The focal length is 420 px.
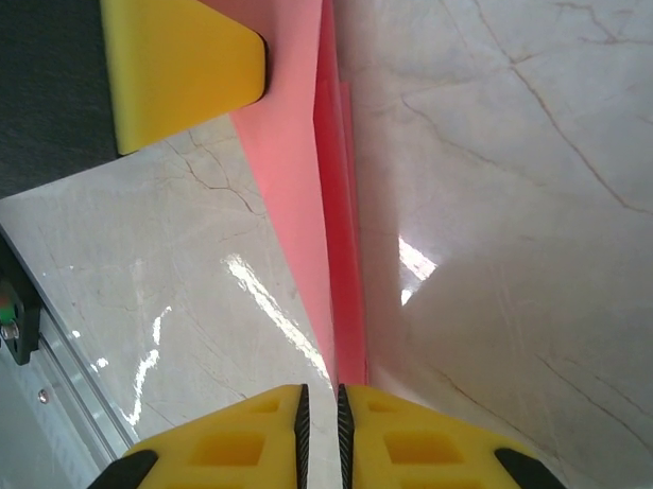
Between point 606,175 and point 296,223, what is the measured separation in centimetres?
6.8

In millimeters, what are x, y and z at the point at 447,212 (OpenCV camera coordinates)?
(25, -7, 86)

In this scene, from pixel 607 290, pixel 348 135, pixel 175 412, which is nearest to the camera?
pixel 607 290

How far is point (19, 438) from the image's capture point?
354 mm

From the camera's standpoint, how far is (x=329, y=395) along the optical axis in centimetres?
11.7

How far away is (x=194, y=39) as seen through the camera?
0.085 m

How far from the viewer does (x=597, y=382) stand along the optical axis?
7.6cm

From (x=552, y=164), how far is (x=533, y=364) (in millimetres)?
38

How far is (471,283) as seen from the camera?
0.283ft

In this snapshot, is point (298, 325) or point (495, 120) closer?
point (495, 120)

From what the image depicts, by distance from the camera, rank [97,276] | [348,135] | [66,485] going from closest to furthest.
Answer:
[348,135] → [97,276] → [66,485]

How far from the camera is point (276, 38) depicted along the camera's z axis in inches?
3.96

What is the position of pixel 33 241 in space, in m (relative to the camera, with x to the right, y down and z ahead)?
(-0.174, -0.002, 0.242)

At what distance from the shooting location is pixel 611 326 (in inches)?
2.86

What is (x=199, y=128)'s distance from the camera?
129 millimetres

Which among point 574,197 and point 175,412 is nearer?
point 574,197

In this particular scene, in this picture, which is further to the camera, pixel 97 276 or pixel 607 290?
pixel 97 276

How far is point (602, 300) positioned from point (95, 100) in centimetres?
9.9

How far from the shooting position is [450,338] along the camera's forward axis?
3.60 inches

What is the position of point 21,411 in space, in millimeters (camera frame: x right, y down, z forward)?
(-249, 136, 330)

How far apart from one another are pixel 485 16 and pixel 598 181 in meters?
0.035

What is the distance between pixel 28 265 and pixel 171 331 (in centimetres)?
15.9
